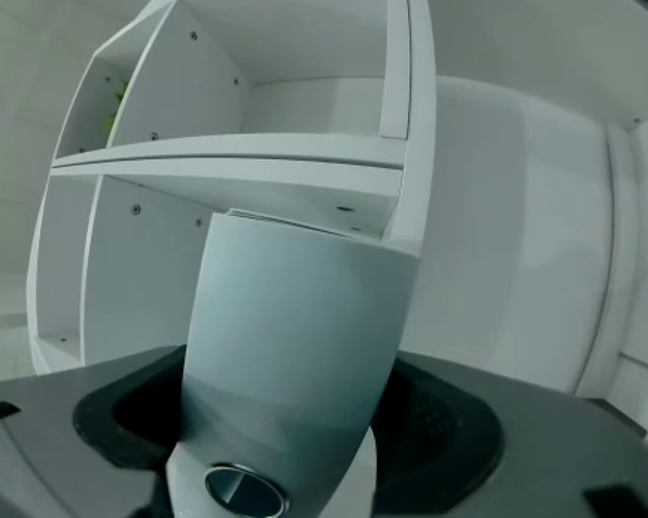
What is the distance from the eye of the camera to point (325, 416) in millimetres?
62

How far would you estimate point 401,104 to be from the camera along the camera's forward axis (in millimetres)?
109

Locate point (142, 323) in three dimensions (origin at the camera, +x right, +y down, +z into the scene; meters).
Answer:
(-0.275, 0.109, 0.274)

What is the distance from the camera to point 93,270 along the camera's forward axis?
0.608ft

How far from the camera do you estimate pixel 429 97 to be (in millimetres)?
105

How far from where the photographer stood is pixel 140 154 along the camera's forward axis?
15.5 cm

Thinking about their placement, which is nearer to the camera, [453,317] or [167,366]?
[167,366]

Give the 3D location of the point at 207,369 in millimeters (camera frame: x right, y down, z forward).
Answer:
(-33, 34, 58)

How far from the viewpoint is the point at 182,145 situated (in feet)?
0.47

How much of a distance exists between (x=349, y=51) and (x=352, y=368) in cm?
42.7

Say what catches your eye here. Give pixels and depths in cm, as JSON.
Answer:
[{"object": "panel", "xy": [298, 320], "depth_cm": 6.0}, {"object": "shelf board", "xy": [248, 162], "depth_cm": 13.0}]

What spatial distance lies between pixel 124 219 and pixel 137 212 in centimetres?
2.2

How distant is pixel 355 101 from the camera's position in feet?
1.14

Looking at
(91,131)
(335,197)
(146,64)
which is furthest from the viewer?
(91,131)

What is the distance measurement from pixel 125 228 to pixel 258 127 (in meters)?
0.31

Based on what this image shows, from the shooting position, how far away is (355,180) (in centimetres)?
11.7

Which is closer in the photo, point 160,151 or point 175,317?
point 160,151

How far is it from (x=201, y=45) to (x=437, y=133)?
1.345 feet
